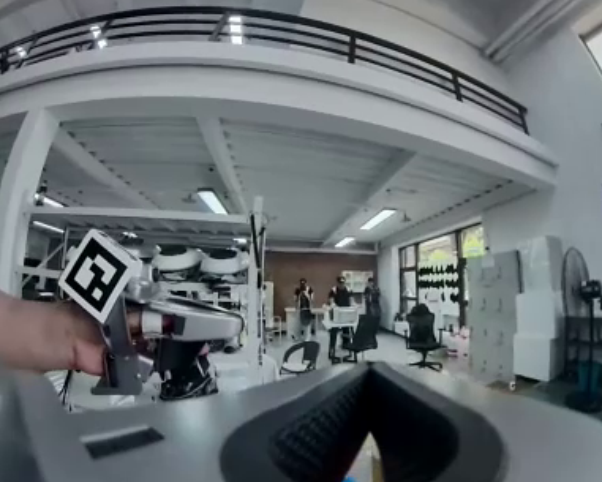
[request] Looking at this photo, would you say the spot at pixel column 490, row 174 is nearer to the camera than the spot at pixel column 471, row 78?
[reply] no
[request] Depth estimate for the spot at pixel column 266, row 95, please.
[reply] 1.58 m
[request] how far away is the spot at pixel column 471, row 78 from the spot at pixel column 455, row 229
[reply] 2.78 m
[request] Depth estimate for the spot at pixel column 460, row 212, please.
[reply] 3.54 m
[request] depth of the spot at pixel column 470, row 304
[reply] 2.78 m
